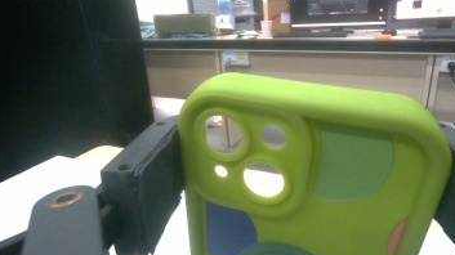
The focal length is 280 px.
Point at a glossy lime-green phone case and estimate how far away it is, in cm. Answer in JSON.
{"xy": [357, 160], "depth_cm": 7.8}
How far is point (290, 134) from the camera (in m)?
0.078
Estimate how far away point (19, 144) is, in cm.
114.0
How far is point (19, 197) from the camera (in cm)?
44.9
